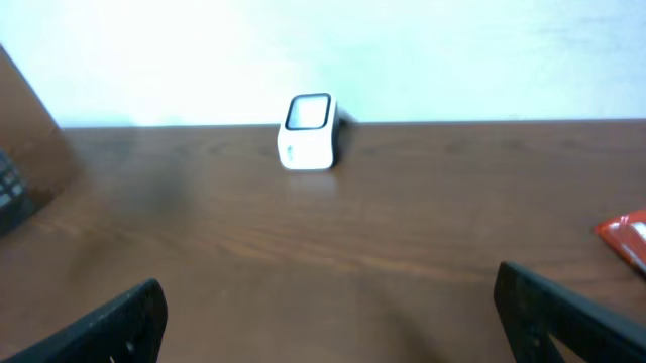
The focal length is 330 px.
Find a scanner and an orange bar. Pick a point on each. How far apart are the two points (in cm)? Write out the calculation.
Scanner: pixel (307, 131), depth ≈ 50.2 cm
Orange bar: pixel (629, 234), depth ≈ 31.3 cm
Difference in the image plane ≈ 34.2 cm
Depth difference = 50.2 - 31.3 = 18.9 cm
Total distance = √(difference in the image plane² + depth difference²) = √(34.2² + 18.9²) = 39.1 cm
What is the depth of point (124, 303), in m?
0.078
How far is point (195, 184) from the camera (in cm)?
56.5
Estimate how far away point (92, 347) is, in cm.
6.6
